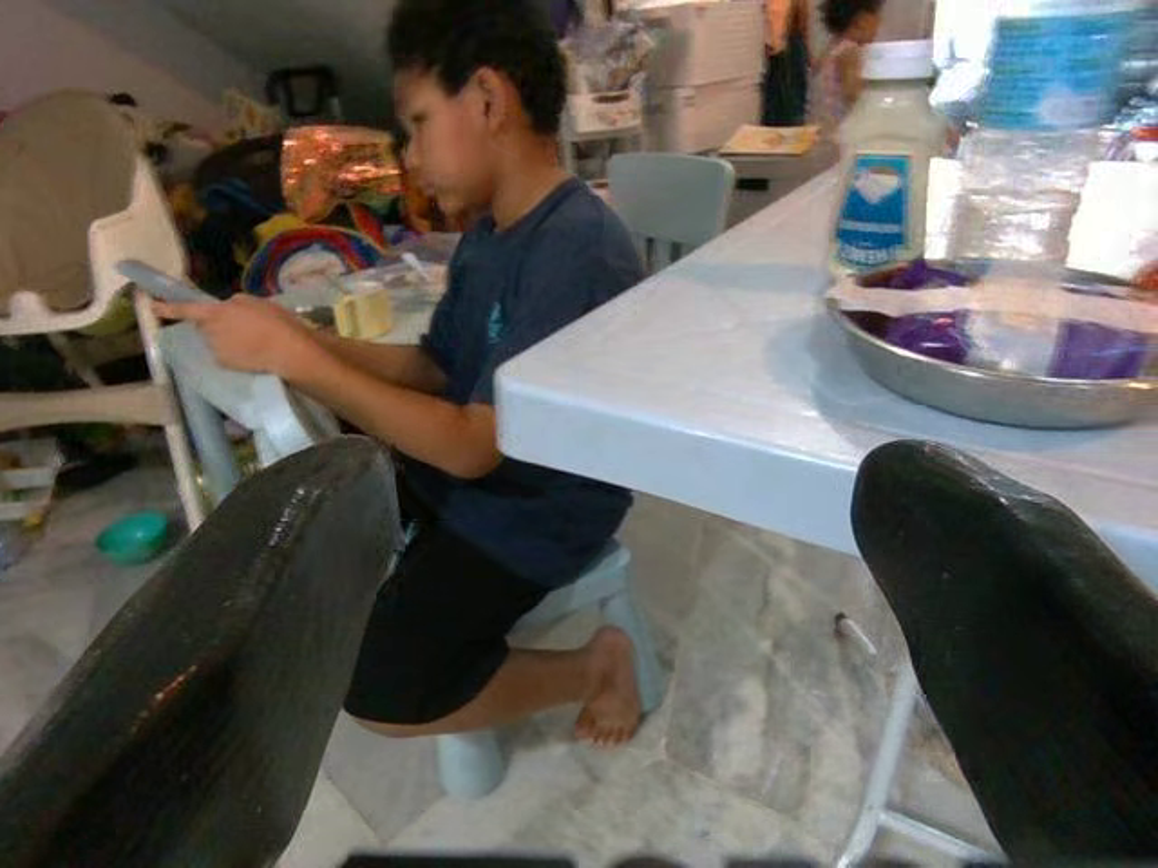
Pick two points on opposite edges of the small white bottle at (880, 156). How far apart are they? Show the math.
True size ~ 4.8 cm
Edges: (842, 154), (929, 159)
Size in the image = sqrt((929 - 842)**2 + (159 - 154)**2) = 87 px
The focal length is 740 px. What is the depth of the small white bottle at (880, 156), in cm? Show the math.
Depth = focal length * true size / size in the image = 740 * 4.8 / 87 = 40.8 cm
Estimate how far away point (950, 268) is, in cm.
39.2
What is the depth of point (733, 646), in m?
1.184
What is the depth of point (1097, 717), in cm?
6.1
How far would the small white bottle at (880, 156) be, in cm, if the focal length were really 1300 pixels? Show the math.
Depth = focal length * true size / size in the image = 1300 * 4.8 / 87 = 71.7 cm
